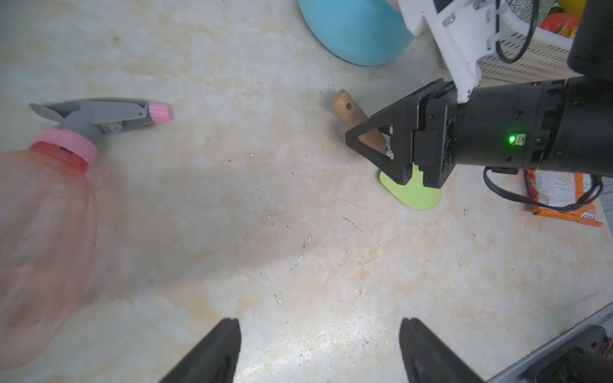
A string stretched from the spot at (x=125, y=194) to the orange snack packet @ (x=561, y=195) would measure 57.2 centimetres.
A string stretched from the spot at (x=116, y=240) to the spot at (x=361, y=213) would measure 23.1 centimetres.
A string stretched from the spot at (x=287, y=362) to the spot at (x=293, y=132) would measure 21.8 centimetres.
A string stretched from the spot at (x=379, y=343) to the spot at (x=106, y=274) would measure 25.9 centimetres.
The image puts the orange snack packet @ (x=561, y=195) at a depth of 33.7 centimetres.
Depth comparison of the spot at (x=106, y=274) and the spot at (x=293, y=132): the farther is the spot at (x=293, y=132).
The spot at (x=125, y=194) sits 18.1 centimetres from the camera.
